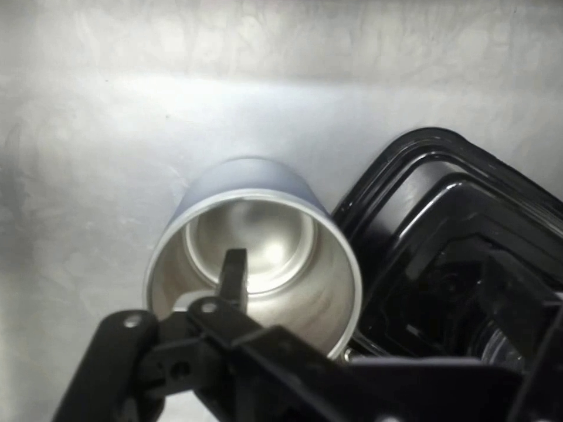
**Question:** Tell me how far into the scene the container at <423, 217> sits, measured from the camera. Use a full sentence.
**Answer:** The range from the camera to the container at <423, 217> is 21.9 cm.

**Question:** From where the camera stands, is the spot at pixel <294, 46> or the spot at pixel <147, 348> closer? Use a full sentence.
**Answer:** Between the spot at pixel <294, 46> and the spot at pixel <147, 348>, the one that comes first in depth is the spot at pixel <147, 348>.

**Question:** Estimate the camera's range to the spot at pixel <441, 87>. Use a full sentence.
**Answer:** The photo places the spot at pixel <441, 87> at a depth of 24.6 cm.

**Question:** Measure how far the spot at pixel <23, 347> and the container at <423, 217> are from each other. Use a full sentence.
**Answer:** From the spot at pixel <23, 347> to the container at <423, 217> it is 25.7 cm.

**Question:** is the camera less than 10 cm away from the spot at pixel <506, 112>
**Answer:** No.

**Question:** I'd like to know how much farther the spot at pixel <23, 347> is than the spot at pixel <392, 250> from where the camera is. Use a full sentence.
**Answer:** How much farther the spot at pixel <23, 347> is than the spot at pixel <392, 250> from the camera: 5.1 cm.

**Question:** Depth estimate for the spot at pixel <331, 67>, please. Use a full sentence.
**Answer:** From the lens, the spot at pixel <331, 67> is about 24.0 cm away.

